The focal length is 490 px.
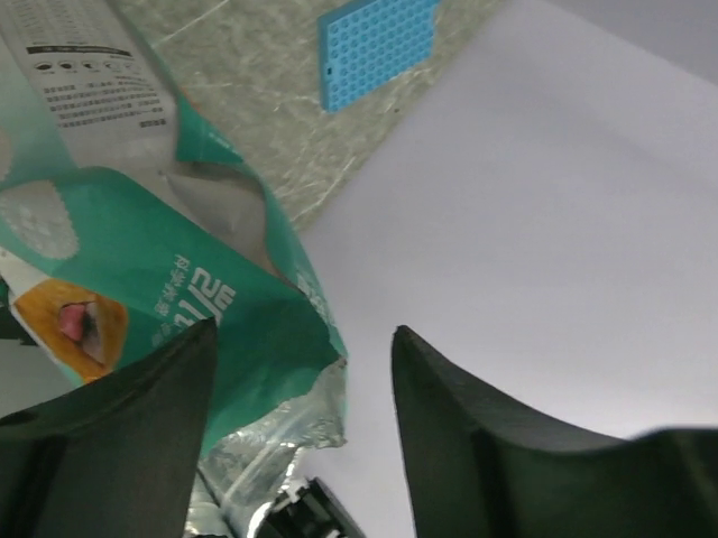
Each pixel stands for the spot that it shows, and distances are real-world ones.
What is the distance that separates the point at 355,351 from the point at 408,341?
0.712 m

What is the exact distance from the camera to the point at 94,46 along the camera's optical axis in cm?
24.6

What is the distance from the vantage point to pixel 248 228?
18.8cm

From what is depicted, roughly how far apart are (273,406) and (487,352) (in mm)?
638

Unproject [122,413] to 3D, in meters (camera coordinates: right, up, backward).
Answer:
(-0.039, -0.024, -0.076)

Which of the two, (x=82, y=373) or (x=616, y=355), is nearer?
(x=82, y=373)

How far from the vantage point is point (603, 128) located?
75.2 cm

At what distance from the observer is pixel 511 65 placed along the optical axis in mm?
814

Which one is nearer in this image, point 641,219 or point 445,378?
point 445,378

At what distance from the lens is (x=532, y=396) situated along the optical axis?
0.765m

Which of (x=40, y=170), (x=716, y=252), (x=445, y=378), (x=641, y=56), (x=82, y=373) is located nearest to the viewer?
(x=445, y=378)

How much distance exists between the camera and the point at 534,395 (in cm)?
72.7

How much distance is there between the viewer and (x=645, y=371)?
687 mm

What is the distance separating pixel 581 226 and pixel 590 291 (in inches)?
3.83

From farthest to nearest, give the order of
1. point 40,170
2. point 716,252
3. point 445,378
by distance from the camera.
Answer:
1. point 716,252
2. point 40,170
3. point 445,378

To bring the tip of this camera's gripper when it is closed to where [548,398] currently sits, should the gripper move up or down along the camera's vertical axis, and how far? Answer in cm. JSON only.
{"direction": "down", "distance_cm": 17.0}

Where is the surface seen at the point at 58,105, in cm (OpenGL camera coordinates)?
(-14.2, 7.7, -21.8)

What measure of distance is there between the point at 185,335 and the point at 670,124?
31.77 inches

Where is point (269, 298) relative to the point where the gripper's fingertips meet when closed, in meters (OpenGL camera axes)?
(-0.016, 0.008, -0.027)

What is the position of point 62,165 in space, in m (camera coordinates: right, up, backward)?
(-0.133, 0.046, -0.206)

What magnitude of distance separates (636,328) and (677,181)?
0.216m

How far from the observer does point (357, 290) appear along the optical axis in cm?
84.1

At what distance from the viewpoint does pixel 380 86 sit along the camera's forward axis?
2.354ft

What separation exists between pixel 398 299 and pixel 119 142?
631mm

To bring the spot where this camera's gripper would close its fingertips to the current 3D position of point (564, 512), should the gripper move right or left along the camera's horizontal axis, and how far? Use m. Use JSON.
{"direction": "right", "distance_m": 0.038}

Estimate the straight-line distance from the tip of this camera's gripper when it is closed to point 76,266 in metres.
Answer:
0.122
